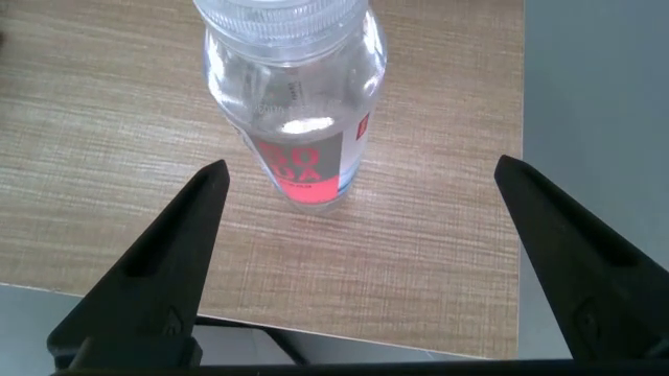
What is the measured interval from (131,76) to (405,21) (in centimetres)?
22.7

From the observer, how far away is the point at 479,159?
249 mm

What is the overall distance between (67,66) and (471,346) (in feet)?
1.21

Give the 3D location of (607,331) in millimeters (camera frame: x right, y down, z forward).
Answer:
(59, 31, 72)

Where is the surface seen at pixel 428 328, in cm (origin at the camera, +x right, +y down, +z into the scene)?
(6.2, 9.2, 22.0)

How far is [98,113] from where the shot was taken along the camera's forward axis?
26.1 cm

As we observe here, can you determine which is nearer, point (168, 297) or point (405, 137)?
point (168, 297)

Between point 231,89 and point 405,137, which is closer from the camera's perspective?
point 231,89

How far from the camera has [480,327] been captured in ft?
0.72

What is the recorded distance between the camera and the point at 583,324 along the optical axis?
3.12 inches

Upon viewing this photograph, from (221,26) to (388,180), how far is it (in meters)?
0.18

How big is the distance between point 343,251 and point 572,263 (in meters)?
0.16

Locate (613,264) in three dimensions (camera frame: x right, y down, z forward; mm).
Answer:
(63, 17, 76)

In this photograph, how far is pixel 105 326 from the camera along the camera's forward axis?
6.5 centimetres

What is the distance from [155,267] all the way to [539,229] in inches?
4.05

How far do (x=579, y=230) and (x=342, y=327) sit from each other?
168mm

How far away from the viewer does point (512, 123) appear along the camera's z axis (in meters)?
0.26

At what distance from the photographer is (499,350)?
0.21m

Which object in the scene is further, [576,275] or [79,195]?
[79,195]

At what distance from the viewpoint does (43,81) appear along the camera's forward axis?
10.59 inches

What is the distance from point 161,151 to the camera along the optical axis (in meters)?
0.25
